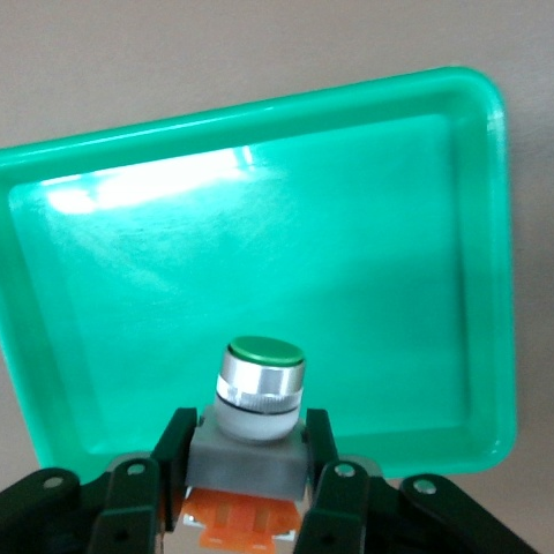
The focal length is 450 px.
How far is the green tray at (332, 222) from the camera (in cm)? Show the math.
Actual size ≈ 33.4 cm
Edges: (5, 352), (510, 260)
Apparent size = √((510 − 5)² + (352 − 260)²) = 513 px
Distance from the camera = focal length × actual size ÷ apparent size = 450 × 33.4 ÷ 513 = 29.3 cm
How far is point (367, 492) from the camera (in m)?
0.109
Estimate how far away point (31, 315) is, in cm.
31.9
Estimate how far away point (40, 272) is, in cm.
31.6
